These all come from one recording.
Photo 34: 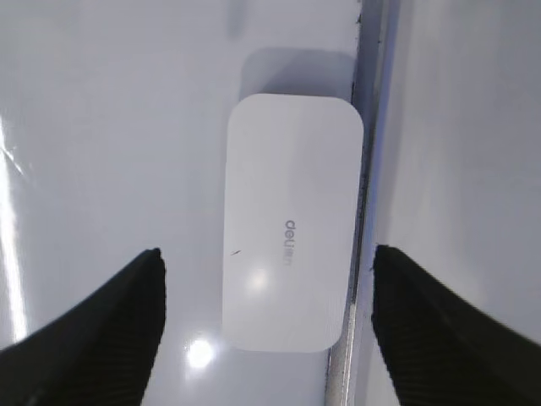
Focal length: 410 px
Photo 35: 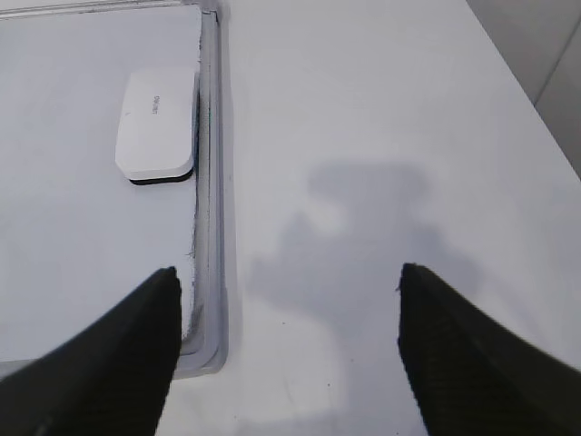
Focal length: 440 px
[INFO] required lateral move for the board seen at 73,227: left
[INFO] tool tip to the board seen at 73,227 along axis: 0.226 meters
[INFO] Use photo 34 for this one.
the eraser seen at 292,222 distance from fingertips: 0.071 meters
